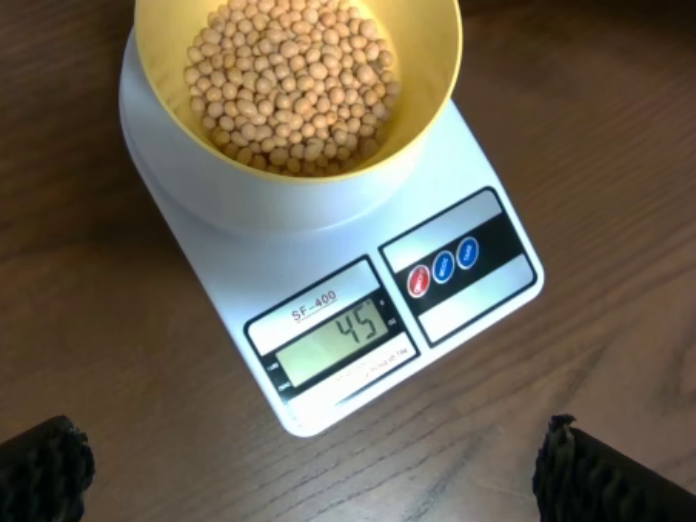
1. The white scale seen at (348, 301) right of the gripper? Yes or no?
yes
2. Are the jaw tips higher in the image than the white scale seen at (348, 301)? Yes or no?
no
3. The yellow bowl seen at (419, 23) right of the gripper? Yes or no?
yes
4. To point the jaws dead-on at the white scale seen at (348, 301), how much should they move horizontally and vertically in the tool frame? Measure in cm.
1.4 centimeters right and 4.1 centimeters down
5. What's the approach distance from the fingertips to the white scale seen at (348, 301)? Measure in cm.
roughly 13.5 centimeters
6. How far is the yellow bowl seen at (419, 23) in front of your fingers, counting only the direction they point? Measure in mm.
roughly 161 millimeters
